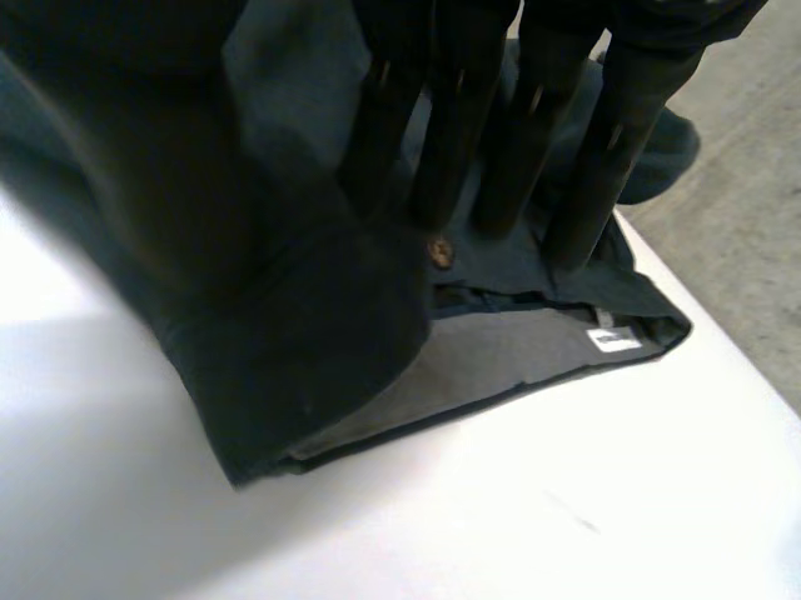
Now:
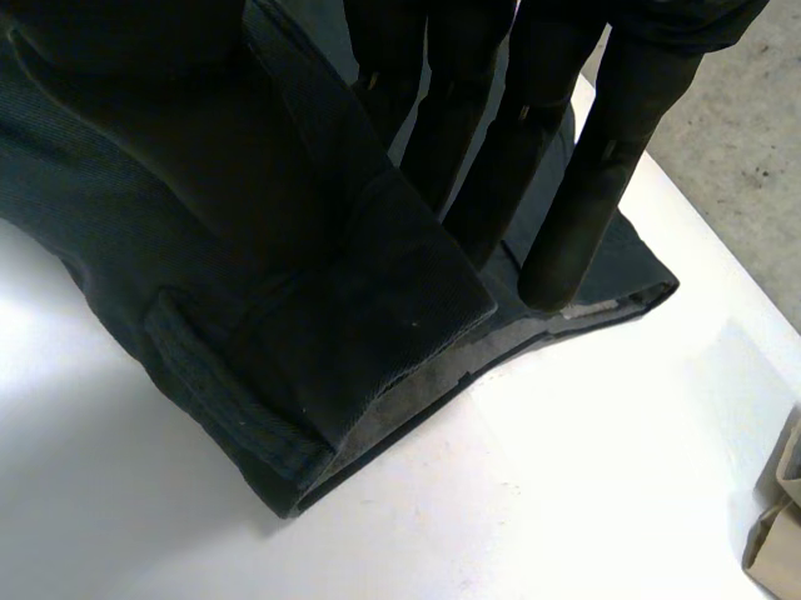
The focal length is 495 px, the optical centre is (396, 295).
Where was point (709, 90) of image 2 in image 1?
[741, 225]
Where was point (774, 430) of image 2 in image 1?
out of view
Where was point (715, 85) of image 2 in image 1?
[748, 221]
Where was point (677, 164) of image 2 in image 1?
[712, 295]
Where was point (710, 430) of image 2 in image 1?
out of view
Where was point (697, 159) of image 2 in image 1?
[734, 292]
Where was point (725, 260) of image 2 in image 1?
[775, 403]
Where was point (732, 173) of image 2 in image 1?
[773, 309]
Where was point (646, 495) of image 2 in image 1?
out of view
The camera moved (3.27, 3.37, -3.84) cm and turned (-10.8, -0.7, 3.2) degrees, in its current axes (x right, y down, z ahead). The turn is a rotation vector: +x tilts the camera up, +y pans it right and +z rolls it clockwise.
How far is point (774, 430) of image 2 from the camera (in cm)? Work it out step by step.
Same point in image 1: out of view, so can't triangulate
Depth ≈ 36.6 cm
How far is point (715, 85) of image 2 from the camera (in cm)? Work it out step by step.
Same point in image 1: (748, 221)
Lens distortion: small
With the camera's turn undone = (748, 221) rotated by (10.8, 0.7, -3.2) degrees = (768, 99)
Shift in x = 768 - 715 = 53 px
Pixels from centre = 768 - 396 = 372 px
Depth = (focal length · move right - pixels from centre · move ahead) / shift = (495 · 3.27 - 372 · (-3.84)) / 53 = (1618.65 - (-1428.48)) / 53 = 3047.13 / 53 = 57.5 cm
